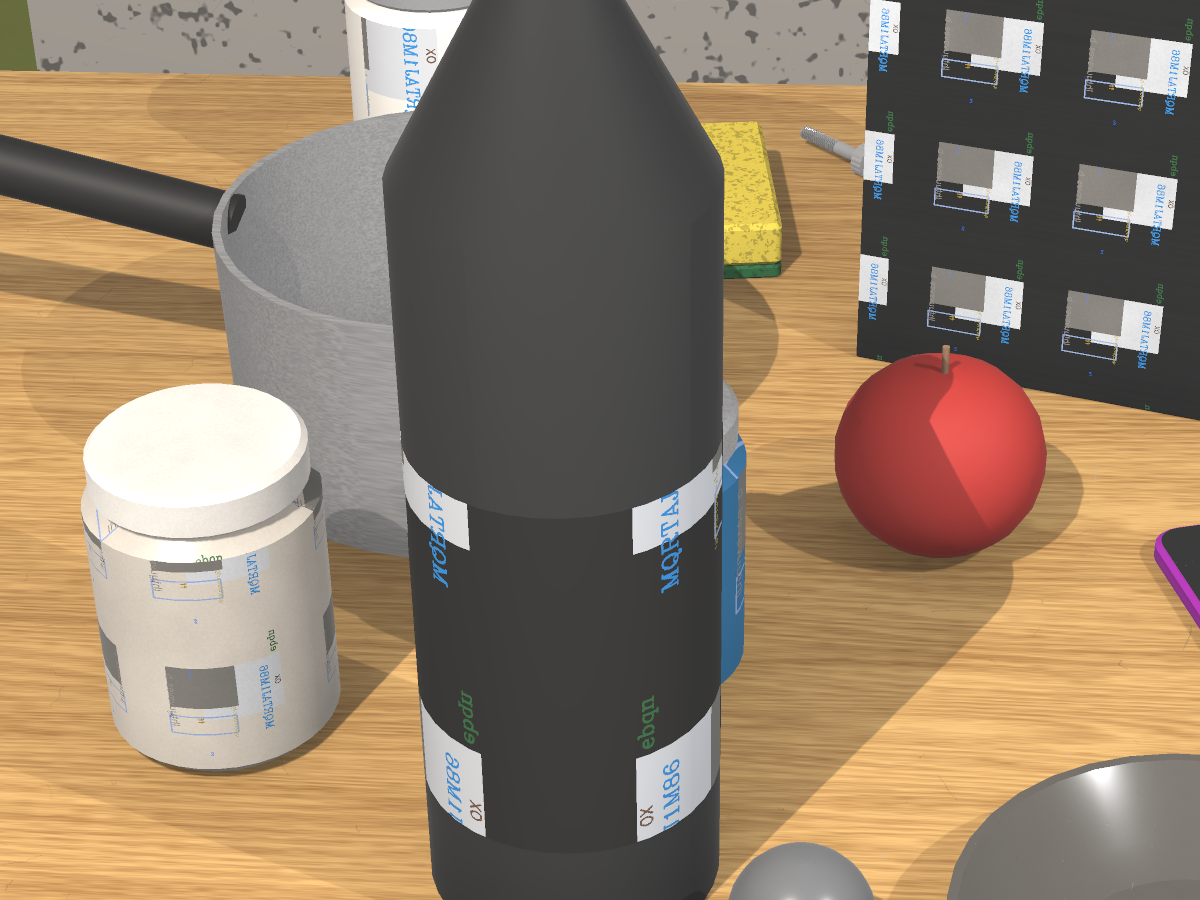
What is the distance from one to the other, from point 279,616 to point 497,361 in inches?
7.22

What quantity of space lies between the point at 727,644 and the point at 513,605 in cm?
17.1

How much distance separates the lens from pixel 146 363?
1057 mm

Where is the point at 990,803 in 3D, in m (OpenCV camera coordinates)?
(0.121, 0.110, 0.826)

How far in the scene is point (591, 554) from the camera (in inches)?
27.36

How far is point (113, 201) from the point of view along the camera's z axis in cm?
97.1

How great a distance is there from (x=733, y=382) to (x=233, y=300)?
21.1 cm

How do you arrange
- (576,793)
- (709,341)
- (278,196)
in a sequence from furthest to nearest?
(278,196)
(576,793)
(709,341)

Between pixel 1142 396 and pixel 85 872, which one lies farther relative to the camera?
pixel 1142 396

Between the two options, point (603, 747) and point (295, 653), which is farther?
point (295, 653)

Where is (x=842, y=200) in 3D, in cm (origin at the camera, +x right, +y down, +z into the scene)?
(10.6, -10.9, 116.1)

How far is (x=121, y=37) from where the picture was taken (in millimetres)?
1496

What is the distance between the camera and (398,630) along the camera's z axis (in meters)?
0.91

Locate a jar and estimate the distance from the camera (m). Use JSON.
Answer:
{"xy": [211, 576], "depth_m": 0.797}

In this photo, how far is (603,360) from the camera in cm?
66.4

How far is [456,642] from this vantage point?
2.376 ft

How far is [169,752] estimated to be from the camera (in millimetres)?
837

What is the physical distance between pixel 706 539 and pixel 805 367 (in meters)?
0.33
